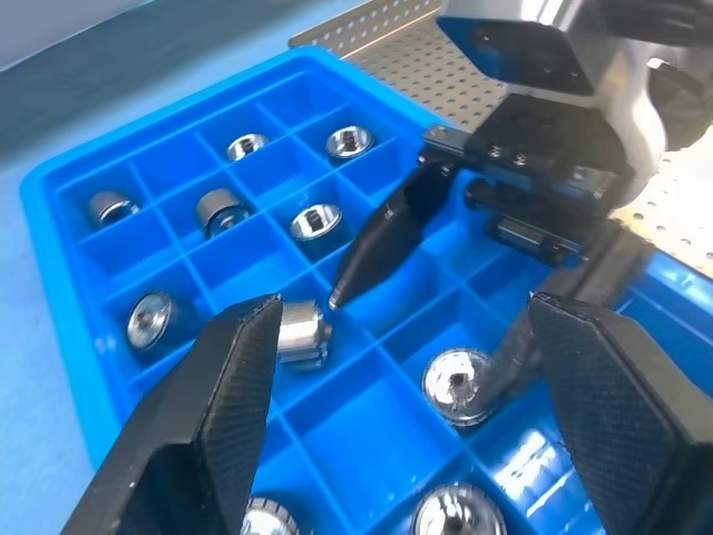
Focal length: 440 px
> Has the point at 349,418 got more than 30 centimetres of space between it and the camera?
no
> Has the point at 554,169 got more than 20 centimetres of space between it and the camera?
no
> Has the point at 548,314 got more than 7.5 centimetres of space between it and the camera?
yes
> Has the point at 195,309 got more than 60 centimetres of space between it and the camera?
no
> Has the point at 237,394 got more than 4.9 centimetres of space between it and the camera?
yes
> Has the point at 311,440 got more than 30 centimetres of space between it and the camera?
no
